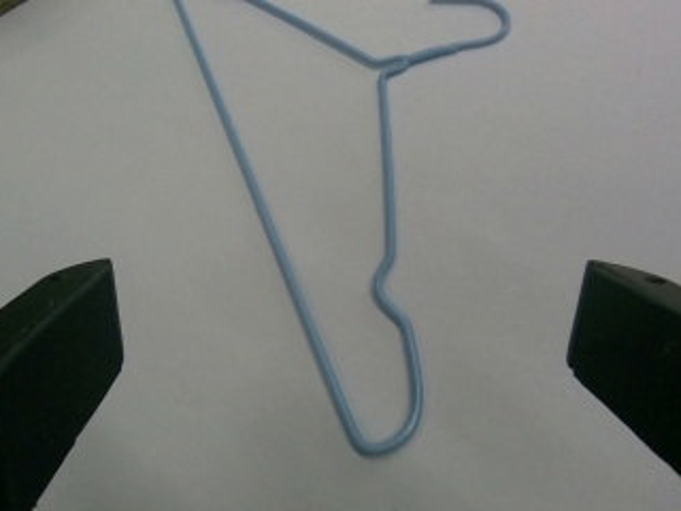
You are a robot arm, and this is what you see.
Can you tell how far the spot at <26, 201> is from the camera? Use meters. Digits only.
0.245
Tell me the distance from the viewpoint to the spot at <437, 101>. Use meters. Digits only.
0.278
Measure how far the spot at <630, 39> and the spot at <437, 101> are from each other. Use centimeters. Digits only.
13.1
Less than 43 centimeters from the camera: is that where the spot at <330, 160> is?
Yes
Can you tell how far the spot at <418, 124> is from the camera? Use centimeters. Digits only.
26.9
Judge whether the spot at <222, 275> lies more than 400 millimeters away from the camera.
No
